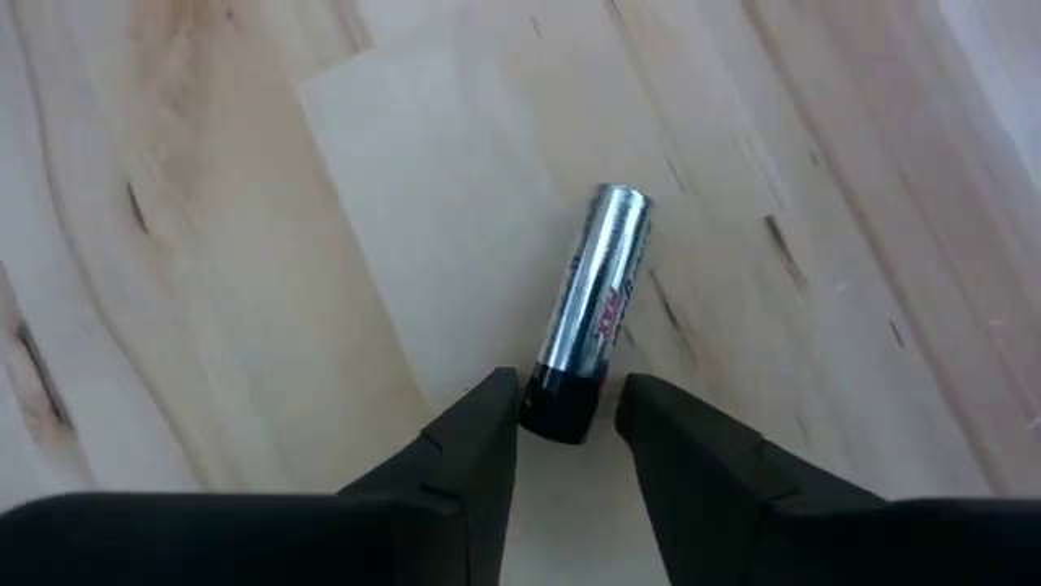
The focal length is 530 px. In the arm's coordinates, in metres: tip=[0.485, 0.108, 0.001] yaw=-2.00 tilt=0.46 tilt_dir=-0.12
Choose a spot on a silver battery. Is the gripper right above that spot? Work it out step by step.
Silver battery: at (589, 310)
Spot straight below the gripper: (574, 391)
Error right in the picture ≈ 0.004 m
Error up in the picture ≈ 0.016 m
Picture right, in the arm's axes = (cos(yaw), sin(yaw)) = (cos(-2.00), sin(-2.00)) = (-0.416, -0.909)
Picture up, in the arm's axes = (-sin(yaw), cos(yaw)) = (0.909, -0.416)
Move = error right * picture right + error up * picture up = 0.004 * (-0.416, -0.909) + 0.016 * (0.909, -0.416) = (0.013, -0.010) m
Goal = tip + move = (0.485, 0.108) + (0.013, -0.010) = (0.498, 0.098) m
Distance to move = sqrt(0.013^2 + (-0.010)^2) = 0.016 m
Lined up (within 0.02 m)? 0.016 < 0.02, so yes
